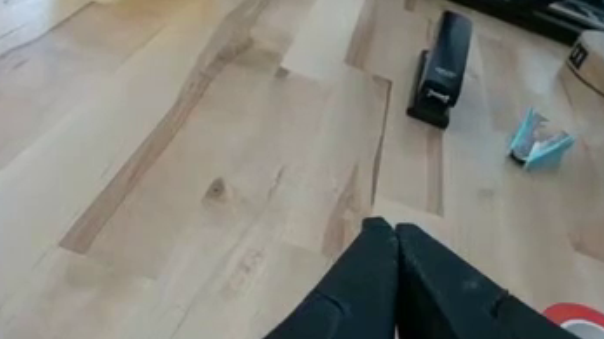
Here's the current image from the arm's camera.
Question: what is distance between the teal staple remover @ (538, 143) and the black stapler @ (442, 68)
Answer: around 9.4 cm

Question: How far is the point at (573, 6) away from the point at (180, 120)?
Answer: around 66.6 cm

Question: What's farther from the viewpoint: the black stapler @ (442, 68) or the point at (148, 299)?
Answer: the black stapler @ (442, 68)

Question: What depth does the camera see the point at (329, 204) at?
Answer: around 30.6 cm

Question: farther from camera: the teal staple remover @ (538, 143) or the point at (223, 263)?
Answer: the teal staple remover @ (538, 143)

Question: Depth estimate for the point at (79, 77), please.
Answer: around 33.0 cm

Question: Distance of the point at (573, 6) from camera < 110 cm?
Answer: yes

